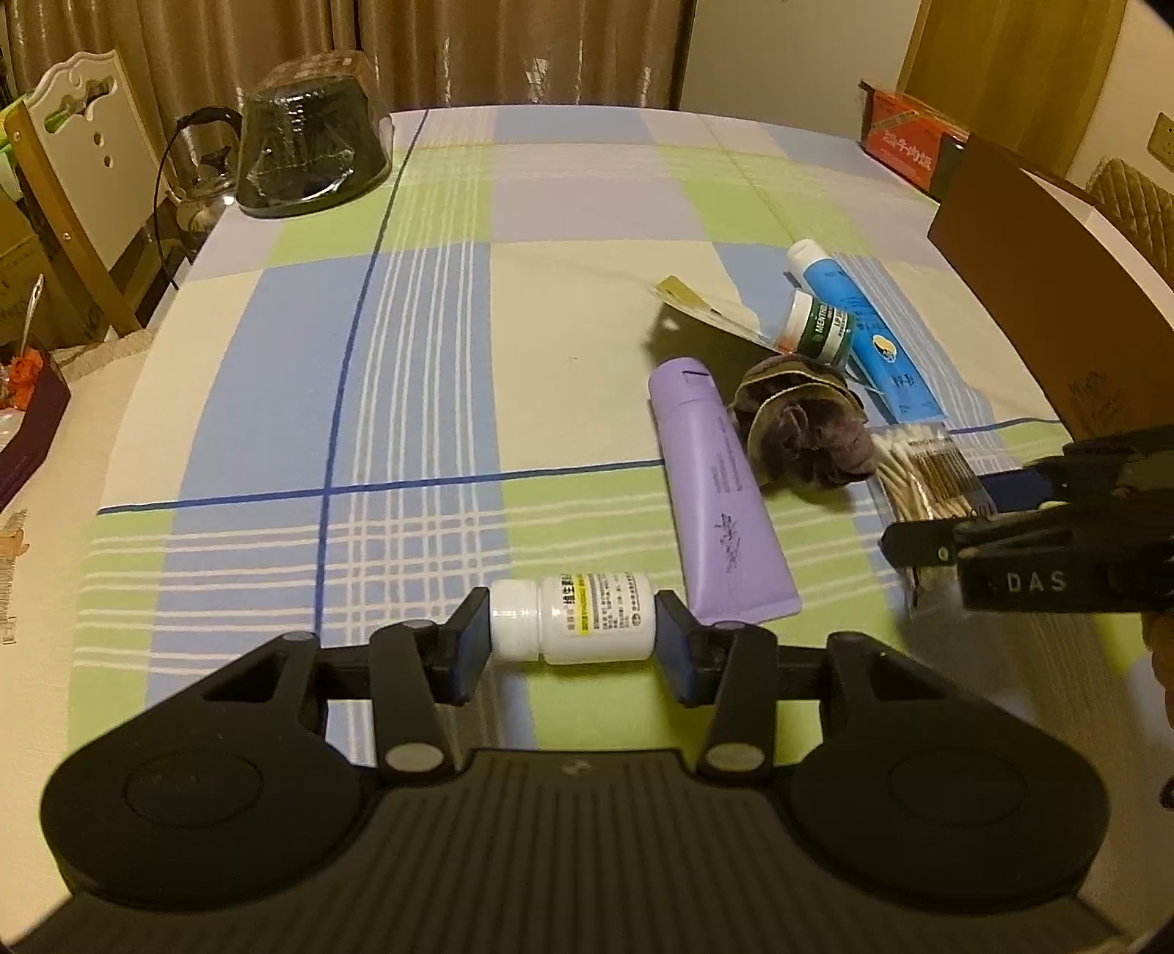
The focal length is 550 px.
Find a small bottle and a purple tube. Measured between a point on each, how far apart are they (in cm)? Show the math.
Small bottle: at (572, 617), depth ≈ 14.0 cm
Purple tube: at (731, 555), depth ≈ 18.5 cm
Difference in the image plane ≈ 5.6 cm
Depth difference = 18.5 − 14.0 = 4.5 cm
Straight-line distance = √(difference in the image plane² + depth difference²) = √(5.6² + 4.5²) = 7.2 cm
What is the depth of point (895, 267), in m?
0.345
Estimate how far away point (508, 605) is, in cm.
14.1
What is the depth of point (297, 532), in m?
0.189
